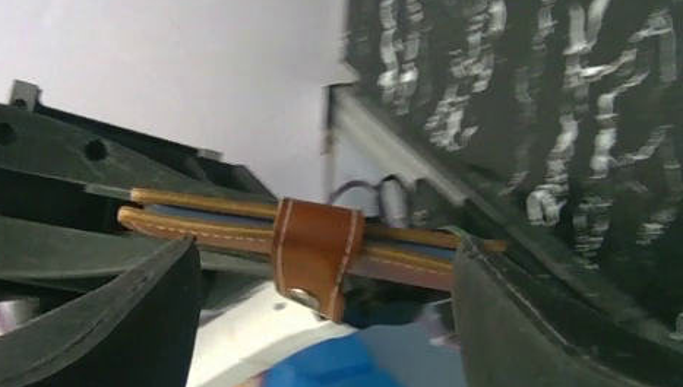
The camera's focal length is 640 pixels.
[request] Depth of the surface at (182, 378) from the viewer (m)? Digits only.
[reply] 0.130
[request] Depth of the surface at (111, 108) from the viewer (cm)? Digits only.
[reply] 69.6
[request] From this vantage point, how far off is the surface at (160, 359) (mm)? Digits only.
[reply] 113
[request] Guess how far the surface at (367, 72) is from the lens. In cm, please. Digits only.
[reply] 71.4
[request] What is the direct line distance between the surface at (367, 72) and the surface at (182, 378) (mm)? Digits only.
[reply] 613
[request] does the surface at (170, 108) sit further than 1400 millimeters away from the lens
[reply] No
